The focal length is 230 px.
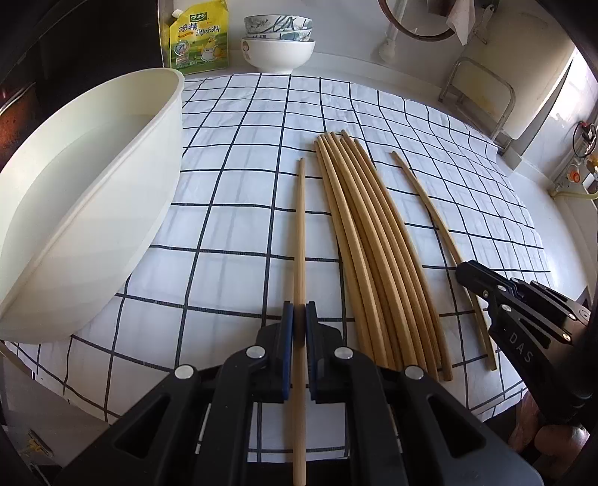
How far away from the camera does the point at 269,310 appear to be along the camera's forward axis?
0.417ft

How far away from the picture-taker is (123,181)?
7.6 centimetres

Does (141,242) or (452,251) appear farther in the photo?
(452,251)

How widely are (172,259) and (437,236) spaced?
0.209m

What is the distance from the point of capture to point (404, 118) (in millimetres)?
289

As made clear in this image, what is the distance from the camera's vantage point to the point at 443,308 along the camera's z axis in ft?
0.460

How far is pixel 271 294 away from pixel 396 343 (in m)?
0.081

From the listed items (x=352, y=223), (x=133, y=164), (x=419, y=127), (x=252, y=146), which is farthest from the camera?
(x=419, y=127)

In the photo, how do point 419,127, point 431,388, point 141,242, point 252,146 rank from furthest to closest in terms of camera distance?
1. point 419,127
2. point 252,146
3. point 141,242
4. point 431,388

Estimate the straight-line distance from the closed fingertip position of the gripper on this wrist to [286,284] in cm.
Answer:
1.7

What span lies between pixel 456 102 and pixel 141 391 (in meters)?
0.778

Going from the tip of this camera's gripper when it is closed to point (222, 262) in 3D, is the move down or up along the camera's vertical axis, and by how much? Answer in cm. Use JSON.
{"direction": "up", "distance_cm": 2.8}

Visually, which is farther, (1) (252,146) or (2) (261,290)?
(1) (252,146)

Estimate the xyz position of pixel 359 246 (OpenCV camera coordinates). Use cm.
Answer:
(3.9, -0.3, 14.6)

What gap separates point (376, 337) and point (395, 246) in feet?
0.222

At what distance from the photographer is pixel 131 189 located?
0.085 meters

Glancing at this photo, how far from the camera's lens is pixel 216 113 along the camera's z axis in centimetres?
23.2

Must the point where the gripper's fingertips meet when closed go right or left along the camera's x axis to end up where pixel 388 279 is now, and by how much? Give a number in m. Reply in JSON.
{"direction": "right", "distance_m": 0.056}

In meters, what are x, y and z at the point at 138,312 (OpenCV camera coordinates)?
(-0.099, 0.038, 0.113)

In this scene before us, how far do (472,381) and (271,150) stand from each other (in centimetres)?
26.0

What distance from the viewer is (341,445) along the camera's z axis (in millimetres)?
89

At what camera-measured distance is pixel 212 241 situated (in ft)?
0.476

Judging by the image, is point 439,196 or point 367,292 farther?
point 439,196

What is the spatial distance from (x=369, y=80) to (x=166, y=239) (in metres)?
0.517

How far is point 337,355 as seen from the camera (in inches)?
2.99

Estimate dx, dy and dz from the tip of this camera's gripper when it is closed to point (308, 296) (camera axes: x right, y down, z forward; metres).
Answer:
(0.006, -0.008, 0.003)

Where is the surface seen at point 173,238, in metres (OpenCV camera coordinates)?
(-0.087, -0.009, 0.142)
